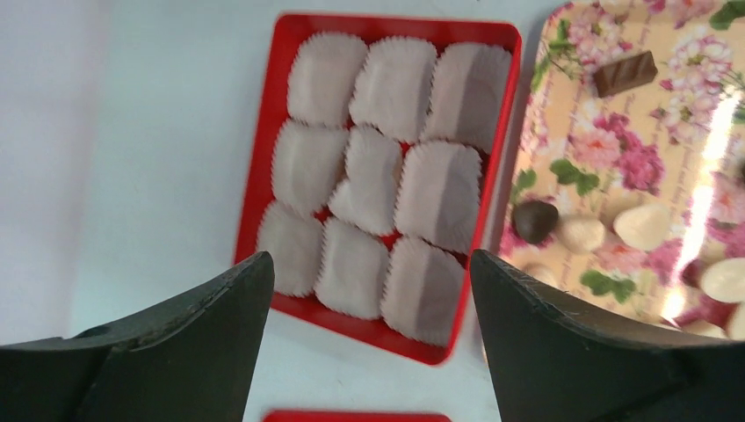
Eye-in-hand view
- What is the depth value of the red box near <296, 26>?
- Roughly 33.1cm
- How much left-right adjustment before the fingers are lined up with the red box near <296, 26>?
- 6.6cm left
- whats the distance to the tray near <655, 149> from the gripper fingers
- Roughly 25.0cm
- Should the end effector go left or right so it's aligned with the chocolate near <627, 74>?
- Right
- gripper pushed 38cm where it points... still short of the chocolate near <627, 74>?
- No
